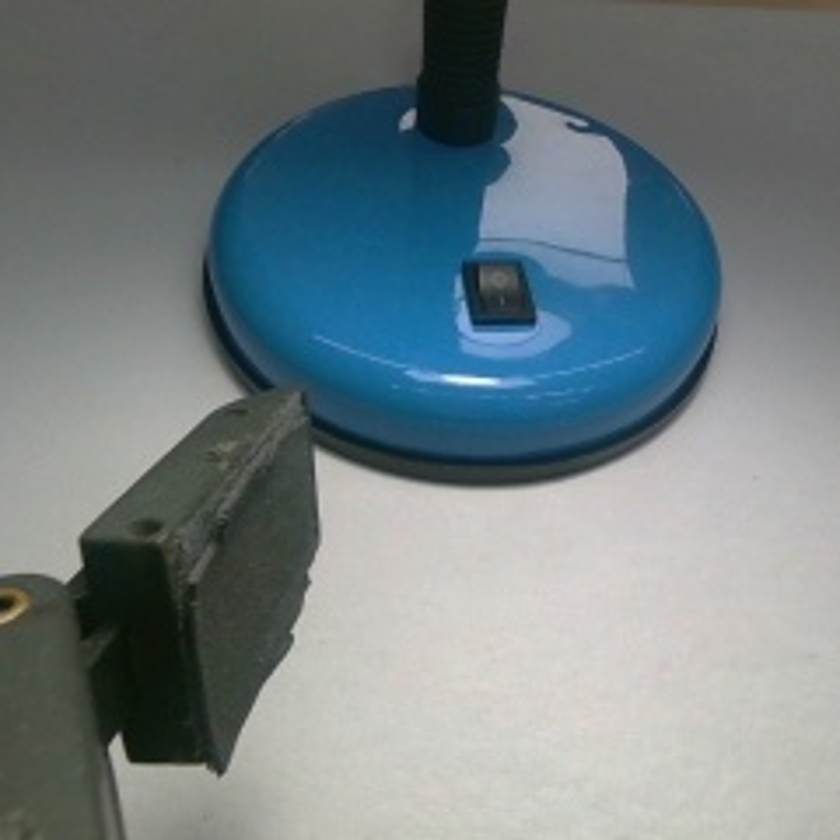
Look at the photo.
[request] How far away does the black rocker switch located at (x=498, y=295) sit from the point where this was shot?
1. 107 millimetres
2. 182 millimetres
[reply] 2. 182 millimetres
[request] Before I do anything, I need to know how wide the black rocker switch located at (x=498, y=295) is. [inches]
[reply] 0.6 inches
